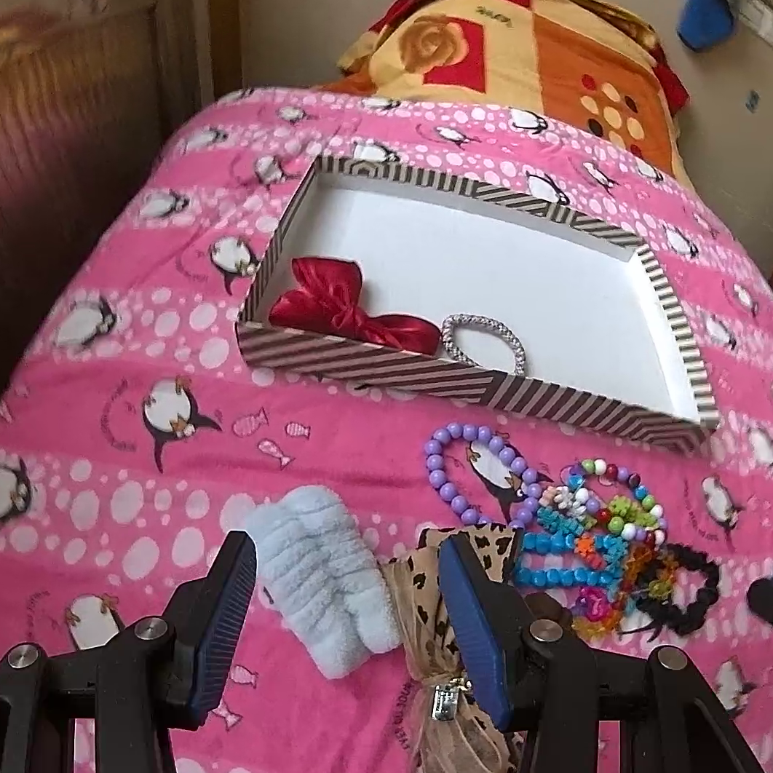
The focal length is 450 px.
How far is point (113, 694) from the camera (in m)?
0.058
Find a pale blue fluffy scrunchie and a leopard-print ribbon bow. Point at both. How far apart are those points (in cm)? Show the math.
Pale blue fluffy scrunchie: at (322, 582), depth ≈ 17.5 cm
Leopard-print ribbon bow: at (442, 662), depth ≈ 17.0 cm
Gap across the image ≈ 6.2 cm
Depth gap = 17.5 - 17.0 = 0.5 cm
Total distance = sqrt(gap across the image^2 + depth gap^2) = sqrt(6.2^2 + 0.5^2) = 6.2 cm
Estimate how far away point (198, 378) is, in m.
0.260
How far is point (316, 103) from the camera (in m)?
0.451
